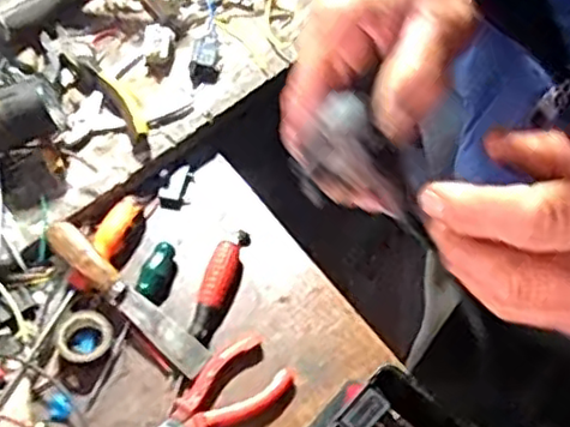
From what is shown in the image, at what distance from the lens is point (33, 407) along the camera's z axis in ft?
1.823

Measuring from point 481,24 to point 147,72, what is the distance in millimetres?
401

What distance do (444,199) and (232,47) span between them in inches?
16.79

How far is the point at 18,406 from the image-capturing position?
55.0 cm

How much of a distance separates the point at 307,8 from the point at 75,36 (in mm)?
215

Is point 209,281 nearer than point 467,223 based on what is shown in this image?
No

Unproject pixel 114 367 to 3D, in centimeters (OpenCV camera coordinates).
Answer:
(-13.1, 11.9, 56.9)

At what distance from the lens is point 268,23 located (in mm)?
686

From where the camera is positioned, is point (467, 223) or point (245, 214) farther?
point (245, 214)

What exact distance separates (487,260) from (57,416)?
39.0 cm

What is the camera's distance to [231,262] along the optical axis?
1.942ft

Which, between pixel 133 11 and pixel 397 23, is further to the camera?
pixel 133 11

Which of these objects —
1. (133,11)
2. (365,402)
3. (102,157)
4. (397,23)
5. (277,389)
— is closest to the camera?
(397,23)

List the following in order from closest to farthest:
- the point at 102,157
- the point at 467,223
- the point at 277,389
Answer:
1. the point at 467,223
2. the point at 277,389
3. the point at 102,157

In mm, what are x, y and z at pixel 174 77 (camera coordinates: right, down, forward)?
(-97, -119, 658)

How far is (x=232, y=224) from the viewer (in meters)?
0.627

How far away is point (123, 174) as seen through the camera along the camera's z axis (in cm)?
61.9

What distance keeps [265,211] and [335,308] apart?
10.3 cm

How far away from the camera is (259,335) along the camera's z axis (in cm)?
57.5

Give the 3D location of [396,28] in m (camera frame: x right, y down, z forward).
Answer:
(0.048, -0.080, 0.327)

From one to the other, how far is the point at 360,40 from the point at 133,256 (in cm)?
34.5

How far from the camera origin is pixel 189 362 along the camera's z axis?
0.560m

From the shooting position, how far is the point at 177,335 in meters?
0.564
